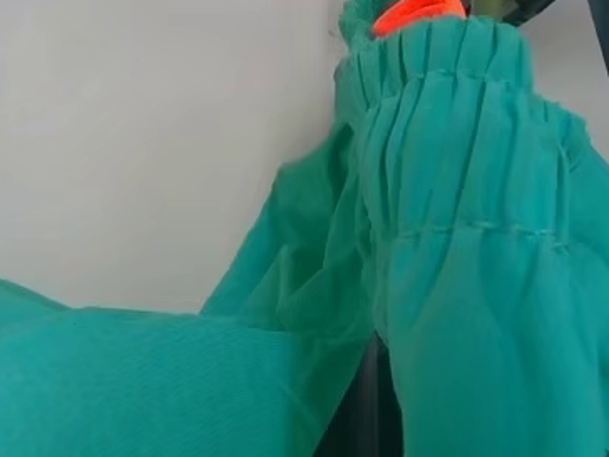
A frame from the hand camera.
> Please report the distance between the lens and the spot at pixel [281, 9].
40.4 centimetres
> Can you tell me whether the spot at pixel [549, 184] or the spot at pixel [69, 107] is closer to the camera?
The spot at pixel [549, 184]
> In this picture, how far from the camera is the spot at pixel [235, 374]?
11.3 centimetres
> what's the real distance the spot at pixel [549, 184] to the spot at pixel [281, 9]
35.4 centimetres
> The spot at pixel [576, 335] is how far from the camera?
6.2 centimetres
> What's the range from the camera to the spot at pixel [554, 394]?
5.9 centimetres
